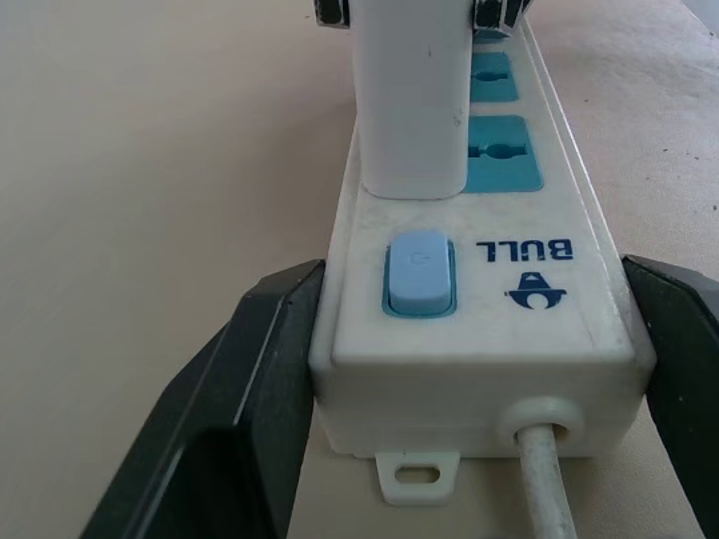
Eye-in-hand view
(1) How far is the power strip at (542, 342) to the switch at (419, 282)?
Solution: 0.9 in.
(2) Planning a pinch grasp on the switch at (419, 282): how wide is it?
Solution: 0.4 in.
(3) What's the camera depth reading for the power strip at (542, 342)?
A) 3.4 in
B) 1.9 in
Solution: A
